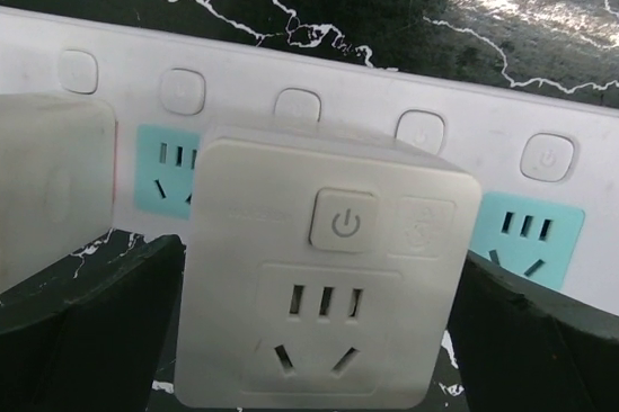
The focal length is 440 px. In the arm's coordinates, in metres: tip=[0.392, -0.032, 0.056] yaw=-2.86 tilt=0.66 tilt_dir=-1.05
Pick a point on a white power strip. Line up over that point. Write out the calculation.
White power strip: at (594, 160)
Spot straight below the gripper: (308, 252)
Offset right in the image ~ 0.091 m
Offset up in the image ~ 0.033 m
Image right, in the arm's axes = (cos(yaw), sin(yaw)) = (cos(-2.86), sin(-2.86)) = (-0.961, -0.278)
Image up, in the arm's axes = (-sin(yaw), cos(yaw)) = (0.278, -0.961)
Move = offset right * image right + offset up * image up = 0.091 * (-0.961, -0.278) + 0.033 * (0.278, -0.961) = (-0.078, -0.057) m
New position = tip + move = (0.392, -0.032) + (-0.078, -0.057) = (0.314, -0.089) m
Length of the move = sqrt((-0.078)**2 + (-0.057)**2) = 0.097 m
Already lined up (within 0.02 m)? 0.097 >= 0.02, so no
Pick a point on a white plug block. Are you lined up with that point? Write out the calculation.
White plug block: at (33, 154)
Spot straight below the gripper: (308, 252)
Offset right in the image ~ -0.076 m
Offset up in the image ~ 0.035 m
Image right, in the arm's axes = (cos(yaw), sin(yaw)) = (cos(-2.86), sin(-2.86)) = (-0.961, -0.278)
Image up, in the arm's axes = (-sin(yaw), cos(yaw)) = (0.278, -0.961)
Move = offset right * image right + offset up * image up = -0.076 * (-0.961, -0.278) + 0.035 * (0.278, -0.961) = (0.083, -0.013) m
New position = tip + move = (0.392, -0.032) + (0.083, -0.013) = (0.475, -0.045) m
Length of the move = sqrt(0.083**2 + (-0.013)**2) = 0.084 m
Lined up (within 0.02 m)? 0.084 >= 0.02, so no
